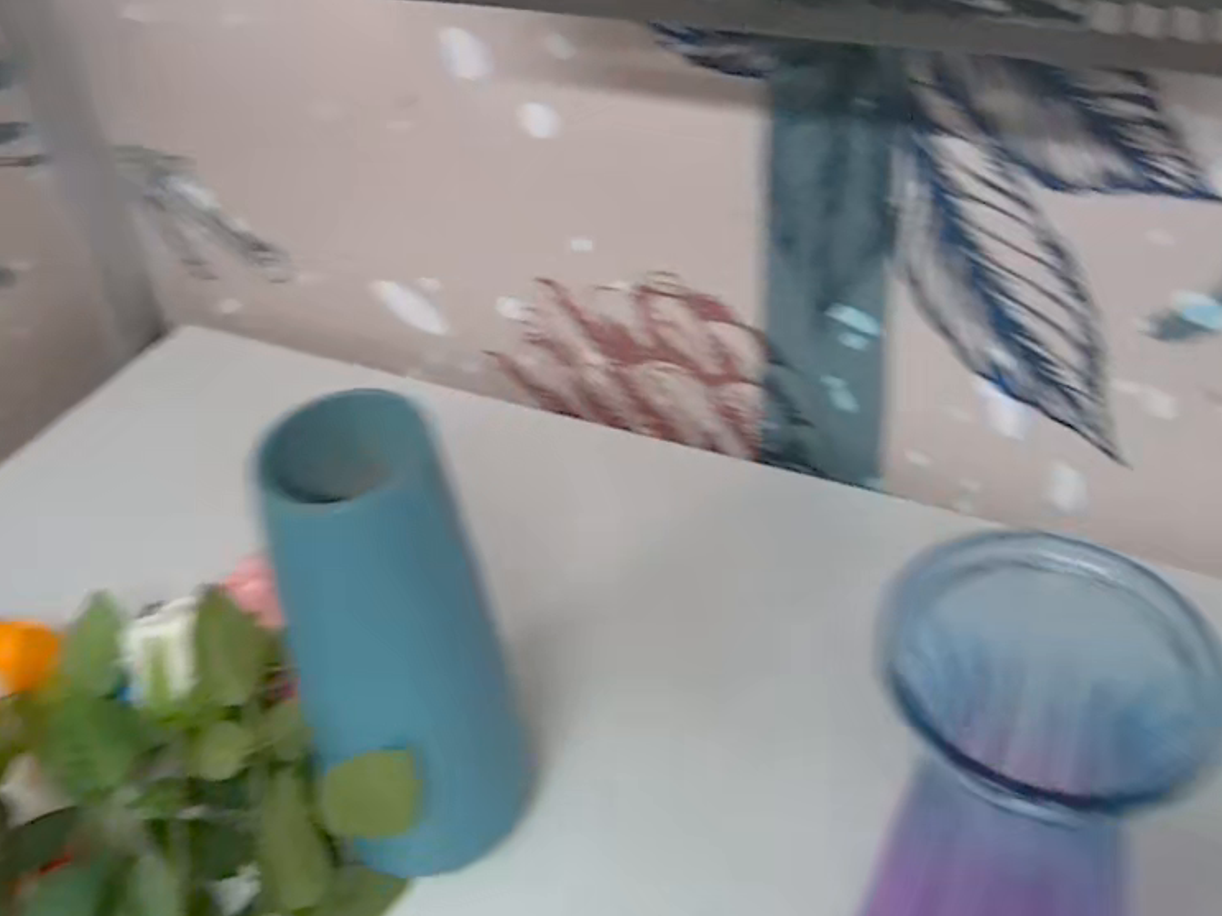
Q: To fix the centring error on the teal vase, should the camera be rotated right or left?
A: Left.
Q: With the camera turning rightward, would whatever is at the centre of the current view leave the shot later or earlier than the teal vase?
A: Later.
